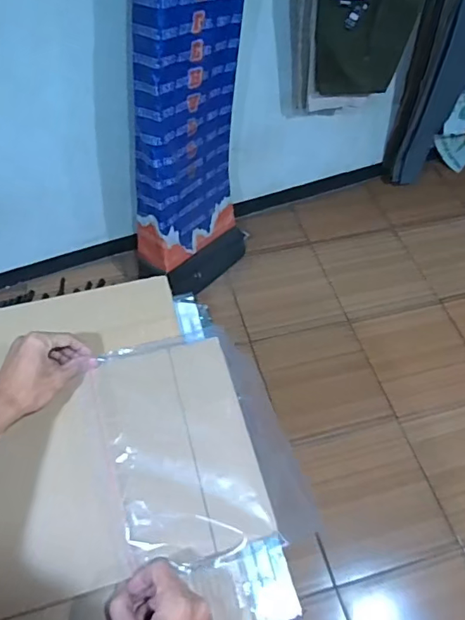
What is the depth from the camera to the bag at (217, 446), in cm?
59.1
